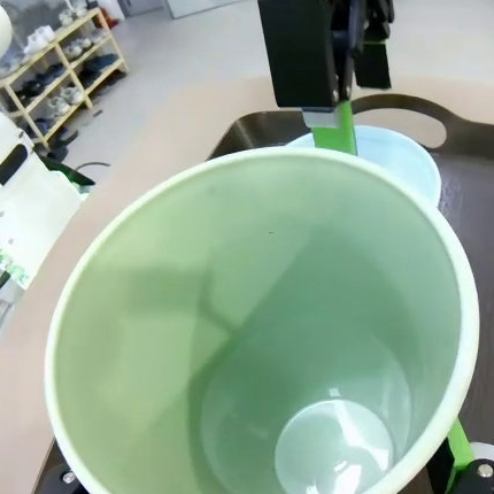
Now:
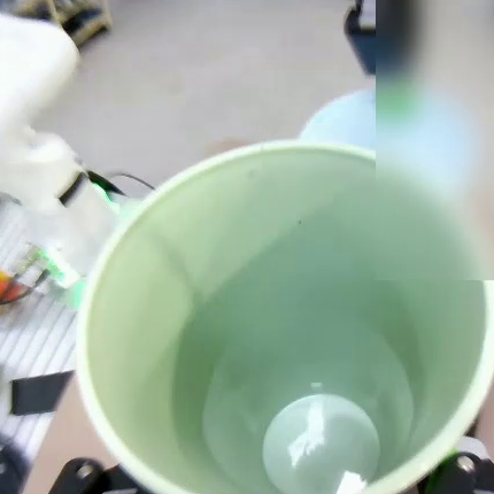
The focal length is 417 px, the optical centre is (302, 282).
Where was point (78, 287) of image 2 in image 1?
[40, 289]
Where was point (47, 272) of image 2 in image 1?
[7, 275]
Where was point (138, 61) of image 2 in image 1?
[155, 97]
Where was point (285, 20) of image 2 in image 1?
hidden
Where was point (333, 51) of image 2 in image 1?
hidden
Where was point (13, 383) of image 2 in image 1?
out of view
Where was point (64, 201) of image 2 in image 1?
[2, 178]
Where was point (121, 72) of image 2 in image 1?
[139, 110]
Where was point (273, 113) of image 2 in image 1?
hidden
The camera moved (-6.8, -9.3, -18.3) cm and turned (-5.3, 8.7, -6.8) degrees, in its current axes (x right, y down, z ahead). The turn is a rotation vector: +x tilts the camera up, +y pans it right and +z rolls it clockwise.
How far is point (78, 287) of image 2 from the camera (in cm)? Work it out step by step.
Same point in image 1: (40, 289)
Lens distortion: too large to triangulate
Estimated depth: about 63.2 cm
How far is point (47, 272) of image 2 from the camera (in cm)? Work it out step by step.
Same point in image 1: (7, 275)
Lens distortion: too large to triangulate
Estimated depth: about 61.3 cm
